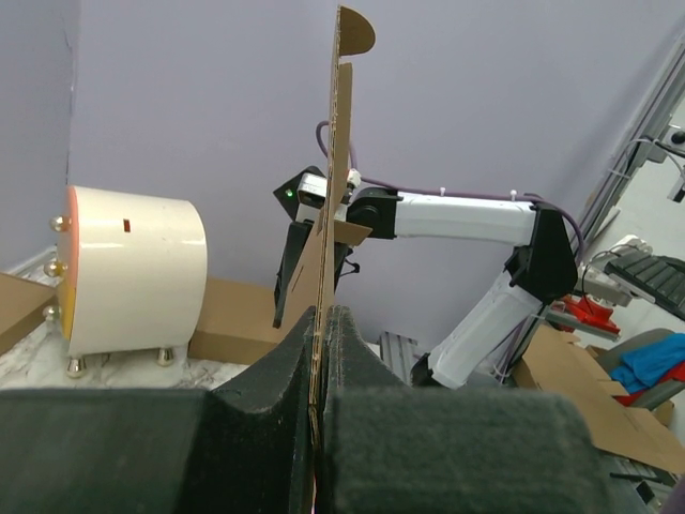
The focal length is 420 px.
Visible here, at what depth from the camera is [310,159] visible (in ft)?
2.75

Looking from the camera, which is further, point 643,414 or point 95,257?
point 643,414

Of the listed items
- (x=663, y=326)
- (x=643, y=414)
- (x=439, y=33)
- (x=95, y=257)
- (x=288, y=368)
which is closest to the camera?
(x=288, y=368)

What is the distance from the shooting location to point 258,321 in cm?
77.4

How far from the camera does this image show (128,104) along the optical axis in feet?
2.65

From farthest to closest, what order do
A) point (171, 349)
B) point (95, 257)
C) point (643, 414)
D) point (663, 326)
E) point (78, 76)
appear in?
point (663, 326)
point (643, 414)
point (78, 76)
point (171, 349)
point (95, 257)

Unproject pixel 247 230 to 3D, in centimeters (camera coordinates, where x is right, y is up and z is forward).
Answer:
(-21.3, 6.9, 90.6)

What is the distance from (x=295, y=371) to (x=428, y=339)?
0.95m

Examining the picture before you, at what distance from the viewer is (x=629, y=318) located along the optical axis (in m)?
2.55

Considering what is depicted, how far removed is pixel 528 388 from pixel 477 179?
47.9 cm

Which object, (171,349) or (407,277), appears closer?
(171,349)

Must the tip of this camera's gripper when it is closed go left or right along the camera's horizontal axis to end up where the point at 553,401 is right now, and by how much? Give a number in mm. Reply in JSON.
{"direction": "right", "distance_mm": 24}

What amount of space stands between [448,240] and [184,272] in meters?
0.55

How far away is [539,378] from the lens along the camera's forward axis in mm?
1028

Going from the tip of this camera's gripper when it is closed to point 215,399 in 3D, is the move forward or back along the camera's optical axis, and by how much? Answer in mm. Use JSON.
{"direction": "back", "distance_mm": 114}

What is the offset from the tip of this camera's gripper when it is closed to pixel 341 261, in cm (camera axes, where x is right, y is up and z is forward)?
(0.2, 1.9, 35.2)

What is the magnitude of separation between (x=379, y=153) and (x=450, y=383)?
452 millimetres

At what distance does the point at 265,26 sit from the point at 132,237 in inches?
17.83

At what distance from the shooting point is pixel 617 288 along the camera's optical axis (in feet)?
2.99

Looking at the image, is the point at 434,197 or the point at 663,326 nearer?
the point at 434,197

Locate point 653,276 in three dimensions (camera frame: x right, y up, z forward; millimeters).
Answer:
(565, -26, 765)

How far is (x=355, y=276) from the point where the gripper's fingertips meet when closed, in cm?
79.1

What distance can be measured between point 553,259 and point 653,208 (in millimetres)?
2705

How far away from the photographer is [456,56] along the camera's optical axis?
75.2 cm

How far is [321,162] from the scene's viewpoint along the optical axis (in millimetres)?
842

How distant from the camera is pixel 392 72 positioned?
76.7 centimetres

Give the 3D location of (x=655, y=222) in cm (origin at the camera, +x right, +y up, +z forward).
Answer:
(192.3, 25.2, 258.2)
